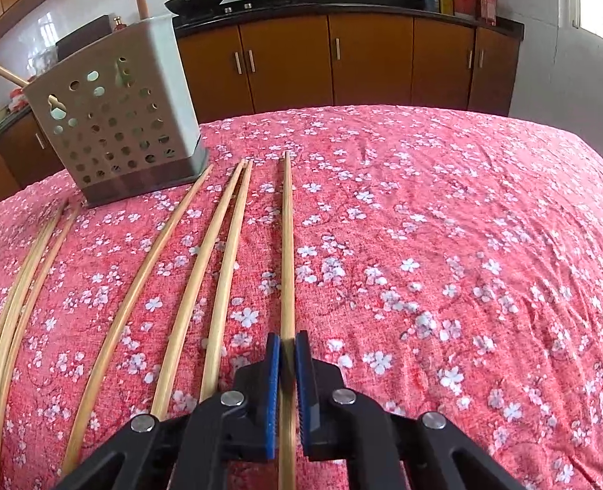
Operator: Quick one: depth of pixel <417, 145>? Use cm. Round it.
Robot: Roughly 25 centimeters.
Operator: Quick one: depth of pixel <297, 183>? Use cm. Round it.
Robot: Roughly 21 centimeters.
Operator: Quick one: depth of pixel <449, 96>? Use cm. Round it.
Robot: Roughly 128 centimeters.
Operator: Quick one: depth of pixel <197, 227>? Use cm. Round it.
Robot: Roughly 19 centimeters.
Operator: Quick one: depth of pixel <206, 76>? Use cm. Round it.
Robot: Roughly 108 centimeters.
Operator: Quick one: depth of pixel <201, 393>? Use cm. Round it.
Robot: Roughly 11 centimeters.
